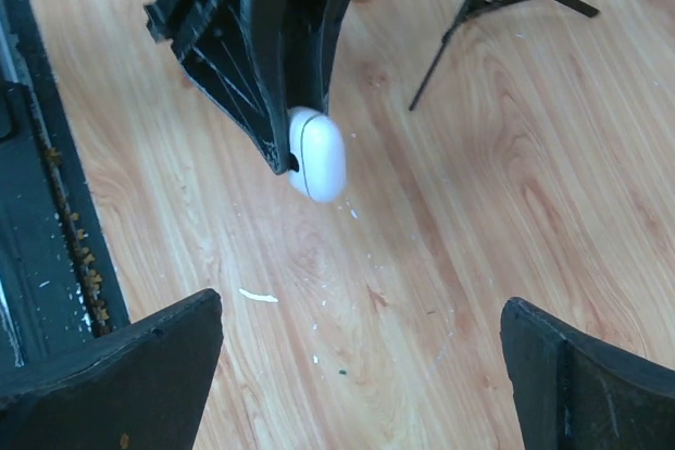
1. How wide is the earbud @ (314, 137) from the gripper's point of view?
Roughly 2.8 cm.
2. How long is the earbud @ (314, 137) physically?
5.0 cm or so.
